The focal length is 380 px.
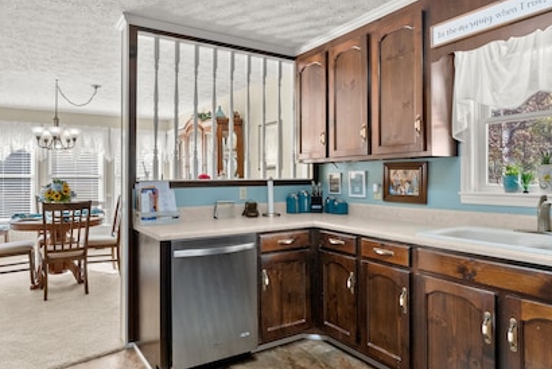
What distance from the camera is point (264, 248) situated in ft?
8.69

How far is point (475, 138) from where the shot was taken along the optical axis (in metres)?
2.69

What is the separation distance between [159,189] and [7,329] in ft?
5.79

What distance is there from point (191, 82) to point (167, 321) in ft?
10.6

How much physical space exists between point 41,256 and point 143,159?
3149 mm

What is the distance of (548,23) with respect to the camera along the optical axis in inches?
83.9

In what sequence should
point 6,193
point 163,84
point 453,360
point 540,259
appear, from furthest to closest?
point 6,193
point 163,84
point 453,360
point 540,259

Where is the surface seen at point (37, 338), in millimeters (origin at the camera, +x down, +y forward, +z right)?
(1206, 2673, -1868)

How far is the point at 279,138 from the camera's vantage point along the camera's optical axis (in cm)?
371

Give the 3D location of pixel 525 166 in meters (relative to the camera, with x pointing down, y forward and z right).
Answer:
(-0.11, 2.52, 1.47)

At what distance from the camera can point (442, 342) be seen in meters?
2.17

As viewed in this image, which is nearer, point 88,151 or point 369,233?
point 369,233

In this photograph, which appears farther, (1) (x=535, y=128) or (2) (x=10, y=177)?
(2) (x=10, y=177)

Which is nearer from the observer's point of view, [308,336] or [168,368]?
[168,368]

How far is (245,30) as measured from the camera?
10.3 feet

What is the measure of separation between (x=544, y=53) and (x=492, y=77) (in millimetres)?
253

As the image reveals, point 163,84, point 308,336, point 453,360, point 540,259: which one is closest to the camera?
point 540,259

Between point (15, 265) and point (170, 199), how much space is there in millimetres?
3266

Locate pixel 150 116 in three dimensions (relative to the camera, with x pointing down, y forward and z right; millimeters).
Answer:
(-1303, 6897, -2433)

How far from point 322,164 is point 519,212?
5.42 ft

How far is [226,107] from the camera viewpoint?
538 cm

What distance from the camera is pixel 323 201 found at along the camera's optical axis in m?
3.63

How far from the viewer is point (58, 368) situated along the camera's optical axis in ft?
7.52
